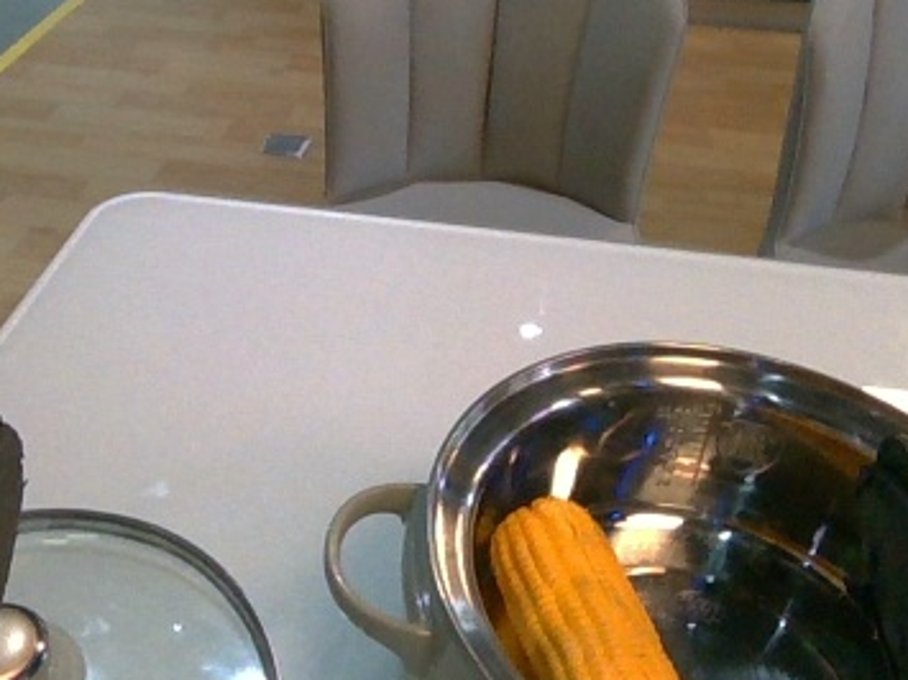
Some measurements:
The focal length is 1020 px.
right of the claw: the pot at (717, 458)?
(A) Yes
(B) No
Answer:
A
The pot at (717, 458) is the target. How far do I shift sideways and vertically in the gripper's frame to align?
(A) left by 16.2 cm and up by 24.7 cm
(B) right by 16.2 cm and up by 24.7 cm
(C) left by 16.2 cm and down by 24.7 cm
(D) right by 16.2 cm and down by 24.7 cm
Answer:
D
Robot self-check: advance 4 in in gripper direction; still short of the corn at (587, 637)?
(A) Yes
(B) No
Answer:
A
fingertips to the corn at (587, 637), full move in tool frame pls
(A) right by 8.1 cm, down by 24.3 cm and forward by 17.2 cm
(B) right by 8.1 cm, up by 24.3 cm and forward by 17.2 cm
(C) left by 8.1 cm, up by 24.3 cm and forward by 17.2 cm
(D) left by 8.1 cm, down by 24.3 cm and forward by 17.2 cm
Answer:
A
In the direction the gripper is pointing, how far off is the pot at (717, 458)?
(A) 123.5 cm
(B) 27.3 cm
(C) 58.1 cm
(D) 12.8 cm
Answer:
B
